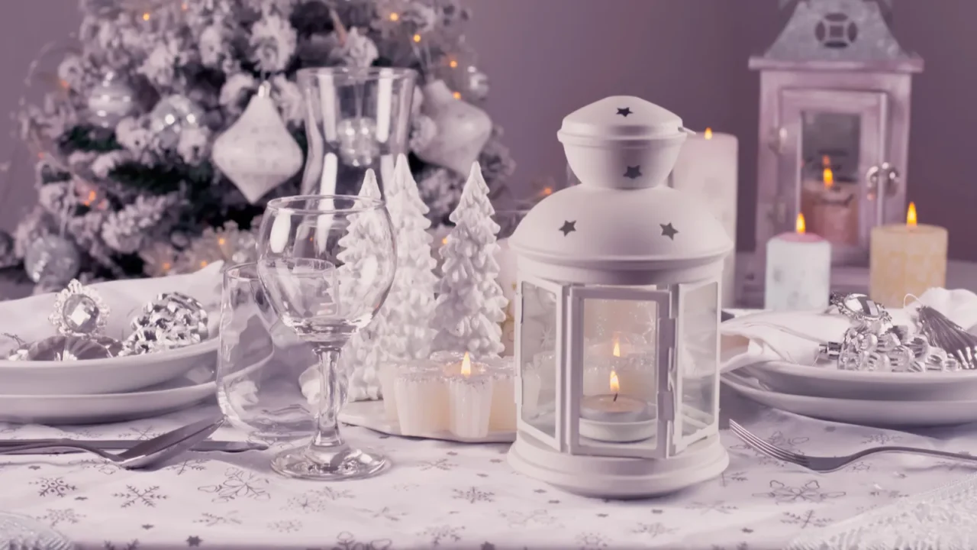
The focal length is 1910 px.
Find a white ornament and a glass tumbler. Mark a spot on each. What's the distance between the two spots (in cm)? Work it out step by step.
White ornament: at (356, 292), depth: about 102.7 cm
Glass tumbler: at (260, 364), depth: about 107.3 cm
Offset in the image plane: about 7.0 cm
Depth offset = 107.3 - 102.7 = 4.6 cm
Distance = sqrt(offset in the image plane^2 + depth offset^2) = sqrt(7.0^2 + 4.6^2) = 8.4 cm
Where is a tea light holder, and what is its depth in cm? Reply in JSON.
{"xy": [607, 299], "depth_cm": 100.5}
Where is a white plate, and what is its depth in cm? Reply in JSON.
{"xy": [384, 425], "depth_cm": 111.8}
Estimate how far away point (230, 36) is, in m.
1.850
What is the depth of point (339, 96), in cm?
122.1
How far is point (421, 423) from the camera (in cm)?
110.0
